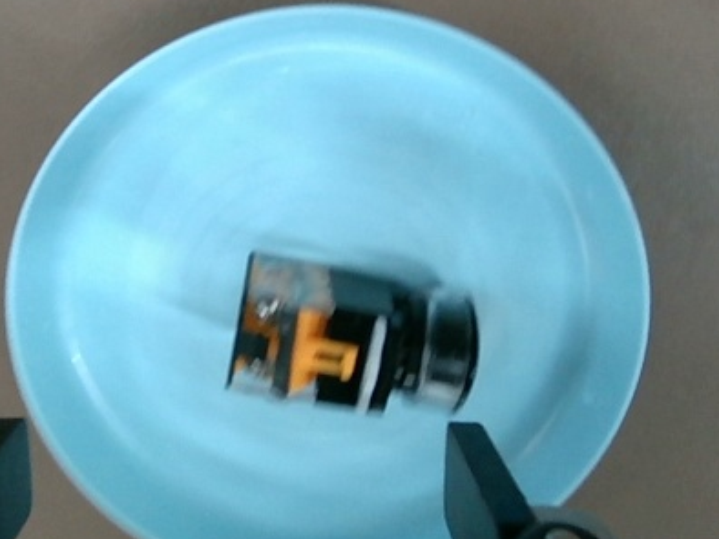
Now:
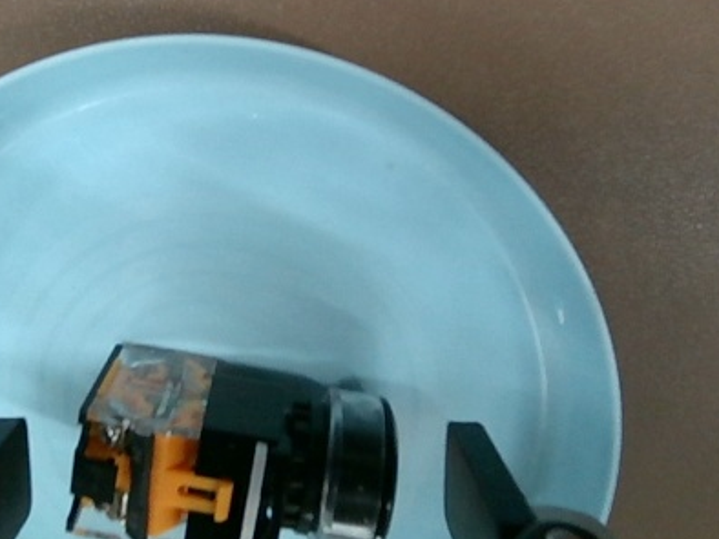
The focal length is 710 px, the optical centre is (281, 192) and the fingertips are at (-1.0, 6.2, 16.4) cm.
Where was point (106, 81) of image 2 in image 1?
[251, 43]
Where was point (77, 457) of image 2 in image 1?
[238, 328]
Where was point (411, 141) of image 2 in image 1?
[491, 90]
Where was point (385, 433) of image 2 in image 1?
[470, 319]
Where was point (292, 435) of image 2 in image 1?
[403, 312]
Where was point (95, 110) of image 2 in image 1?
[236, 67]
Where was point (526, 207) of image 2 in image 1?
[582, 142]
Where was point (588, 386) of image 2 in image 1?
[624, 287]
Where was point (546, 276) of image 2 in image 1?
[596, 199]
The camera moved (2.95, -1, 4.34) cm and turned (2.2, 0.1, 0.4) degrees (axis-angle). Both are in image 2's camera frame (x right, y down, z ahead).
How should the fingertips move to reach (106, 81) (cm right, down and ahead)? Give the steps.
Same point in image 1: (251, 43)
Lens distortion: small
Corrected for the turn = (251, 43) rotated by (-2.2, -0.1, -0.4) degrees = (249, 71)
Shift in x = 249 − 106 = 143 px
Pixels from centre = 249 − 281 = -32 px
Depth = (focal length × move right − pixels from centre × move ahead) ÷ shift = (710 × 2.95 − (-32) × 4.34) ÷ 143 = (2094.5 − (-138.88)) ÷ 143 = 2233.38 ÷ 143 = 15.6 cm
Right of the camera = (x − centre x) × depth ÷ focal length = (106 − 281) × 15.6 ÷ 710 = -3.8 cm
Down from the camera = (y − centre y) × depth ÷ focal length = (81 − 192) × 15.6 ÷ 710 = -2.4 cm
From the fingertips = (right, down, depth) − fingertips = (-3.8, -2.4, 15.6) − (-1.0, 6.2, 16.4) = (-2.8, -8.6, -0.8) cm
Between the fingers? no
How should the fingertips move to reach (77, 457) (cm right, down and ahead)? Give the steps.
Same point in image 1: (238, 328)
Lens distortion: small
Corrected for the turn = (238, 328) rotated by (-2.2, -0.1, -0.4) degrees = (237, 357)
Shift in x = 237 − 77 = 160 px
Pixels from centre = 237 − 281 = -44 px
Depth = (focal length × move right − pixels from centre × move ahead) ÷ shift = (710 × 2.95 − (-44) × 4.34) ÷ 160 = (2094.5 − (-190.96)) ÷ 160 = 2285.46 ÷ 160 = 14.3 cm
Right of the camera = (x − centre x) × depth ÷ focal length = (77 − 281) × 14.3 ÷ 710 = -4.1 cm
Down from the camera = (y − centre y) × depth ÷ focal length = (457 − 192) × 14.3 ÷ 710 = 5.3 cm
From the fingertips = (right, down, depth) − fingertips = (-4.1, 5.3, 14.3) − (-1.0, 6.2, 16.4) = (-3.1, -0.9, -2.1) cm
Between the fingers? maybe
